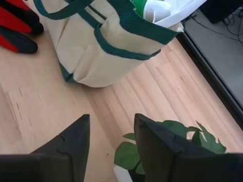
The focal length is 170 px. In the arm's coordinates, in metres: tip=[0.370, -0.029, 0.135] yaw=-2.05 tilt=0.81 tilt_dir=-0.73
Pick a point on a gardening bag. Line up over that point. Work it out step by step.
Gardening bag: pixel (104, 43)
Where the gripper would land: (79, 145)
Gap right in the picture ≈ 0.008 m
Gap up in the picture ≈ 0.098 m
Picture right, in the arm's axes = (cos(yaw), sin(yaw)) = (cos(-2.05), sin(-2.05)) = (-0.461, -0.887)
Picture up, in the arm's axes = (-sin(yaw), cos(yaw)) = (0.887, -0.461)
Move = gap right · picture right + gap up · picture up = 0.008 · (-0.461, -0.887) + 0.098 · (0.887, -0.461) = (0.083, -0.052) m
Goal = tip + move = (0.370, -0.029) + (0.083, -0.052) = (0.453, -0.081) m
Length of the move = √(0.083² + (-0.052)²) = 0.098 m
Already lined up (within 0.02 m)? 0.098 ≥ 0.02, so no
